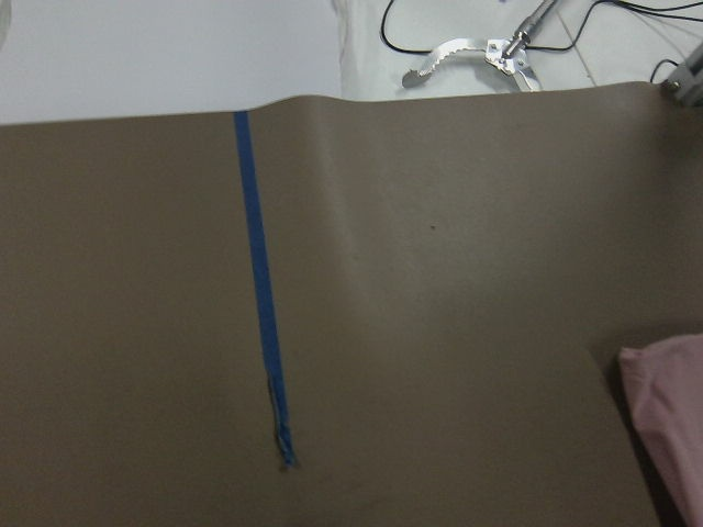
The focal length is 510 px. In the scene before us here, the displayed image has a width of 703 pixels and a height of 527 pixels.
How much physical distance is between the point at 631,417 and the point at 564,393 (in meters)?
0.044

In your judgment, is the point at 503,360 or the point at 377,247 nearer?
the point at 503,360

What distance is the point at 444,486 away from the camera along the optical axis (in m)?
0.284

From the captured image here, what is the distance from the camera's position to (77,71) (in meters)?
0.489

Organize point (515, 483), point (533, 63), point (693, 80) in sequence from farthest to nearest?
point (533, 63) → point (693, 80) → point (515, 483)

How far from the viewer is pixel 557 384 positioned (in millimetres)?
318

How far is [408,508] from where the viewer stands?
277mm

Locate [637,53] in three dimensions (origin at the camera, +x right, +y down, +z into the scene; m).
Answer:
(0.348, -0.260, 0.619)

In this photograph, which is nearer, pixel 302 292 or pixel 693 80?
pixel 302 292

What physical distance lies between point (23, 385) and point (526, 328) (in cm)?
29.9

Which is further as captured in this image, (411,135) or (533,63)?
(533,63)

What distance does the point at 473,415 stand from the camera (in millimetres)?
303

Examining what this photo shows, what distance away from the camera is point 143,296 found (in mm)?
308

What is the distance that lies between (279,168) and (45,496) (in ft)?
0.774

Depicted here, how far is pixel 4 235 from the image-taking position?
313mm

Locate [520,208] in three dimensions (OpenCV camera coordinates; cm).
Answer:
(12.3, -4.3, 37.3)

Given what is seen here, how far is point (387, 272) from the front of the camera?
0.336 meters

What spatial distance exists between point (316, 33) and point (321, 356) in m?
0.389

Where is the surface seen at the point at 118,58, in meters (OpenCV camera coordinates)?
(-0.230, -0.205, 0.501)

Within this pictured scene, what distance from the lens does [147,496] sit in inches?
10.37

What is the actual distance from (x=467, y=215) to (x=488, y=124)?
0.089 m

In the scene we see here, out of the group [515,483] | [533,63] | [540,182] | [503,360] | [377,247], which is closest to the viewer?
[515,483]

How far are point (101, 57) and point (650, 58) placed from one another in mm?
621
